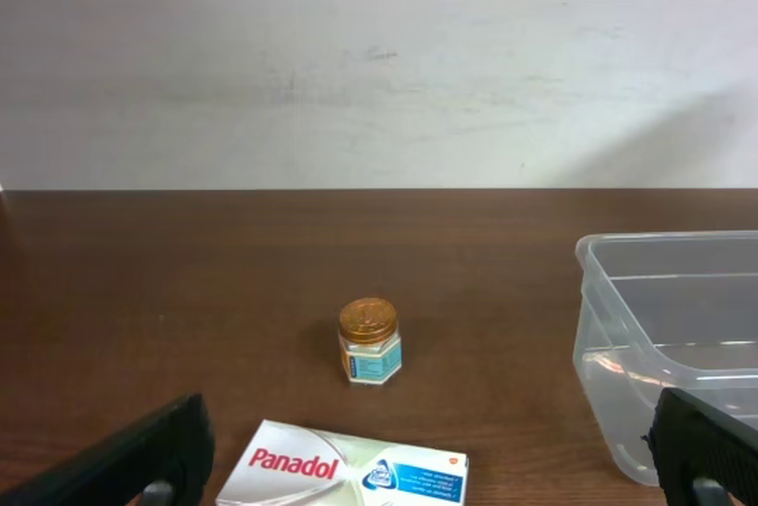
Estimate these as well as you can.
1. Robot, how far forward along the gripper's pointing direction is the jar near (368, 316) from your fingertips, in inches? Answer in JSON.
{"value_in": 7.4}
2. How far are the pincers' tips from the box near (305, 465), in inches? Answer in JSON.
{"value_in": 6.9}
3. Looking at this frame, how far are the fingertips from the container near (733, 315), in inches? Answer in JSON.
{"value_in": 13.6}
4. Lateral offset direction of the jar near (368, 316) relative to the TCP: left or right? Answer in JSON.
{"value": "left"}
